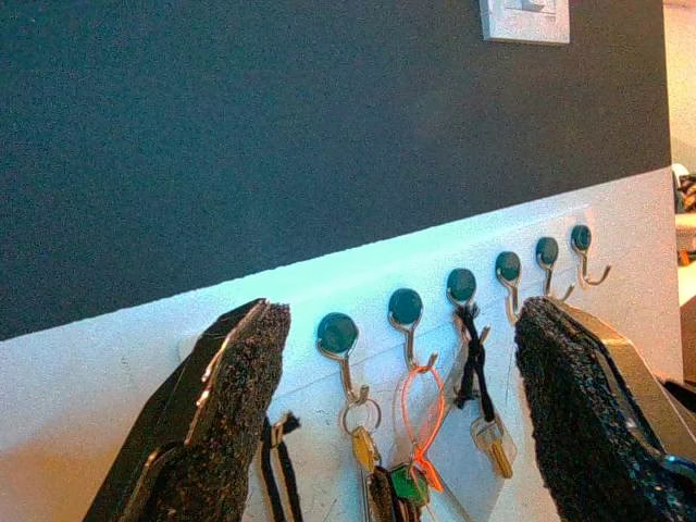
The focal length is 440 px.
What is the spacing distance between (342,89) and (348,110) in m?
0.010

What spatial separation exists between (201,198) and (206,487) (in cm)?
12.8

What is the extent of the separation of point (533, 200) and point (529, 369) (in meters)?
0.212

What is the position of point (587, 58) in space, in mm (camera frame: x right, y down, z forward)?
(175, -151, 326)

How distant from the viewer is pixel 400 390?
22.5 centimetres

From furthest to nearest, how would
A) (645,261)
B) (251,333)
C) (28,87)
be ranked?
(645,261) → (28,87) → (251,333)

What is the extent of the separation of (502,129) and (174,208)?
0.202 m

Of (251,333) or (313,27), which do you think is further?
(313,27)

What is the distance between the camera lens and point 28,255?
0.477 ft

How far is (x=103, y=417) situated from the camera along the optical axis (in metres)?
0.156

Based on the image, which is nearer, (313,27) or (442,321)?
(313,27)

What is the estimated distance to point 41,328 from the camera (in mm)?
147

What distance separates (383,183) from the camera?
0.224m

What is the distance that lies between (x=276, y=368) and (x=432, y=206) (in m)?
0.158

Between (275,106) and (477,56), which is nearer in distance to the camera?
(275,106)

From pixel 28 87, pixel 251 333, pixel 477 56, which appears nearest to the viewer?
pixel 251 333

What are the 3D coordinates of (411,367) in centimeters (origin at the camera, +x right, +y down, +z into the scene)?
(3.1, 5.4, 22.9)

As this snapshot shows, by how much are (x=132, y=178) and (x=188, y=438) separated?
0.408ft

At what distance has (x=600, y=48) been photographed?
33.5cm

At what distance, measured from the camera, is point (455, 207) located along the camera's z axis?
0.250 metres

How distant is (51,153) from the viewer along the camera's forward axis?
14.9cm

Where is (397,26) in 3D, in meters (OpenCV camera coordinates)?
(0.024, -0.123, 0.230)

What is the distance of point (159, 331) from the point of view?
16.6 cm
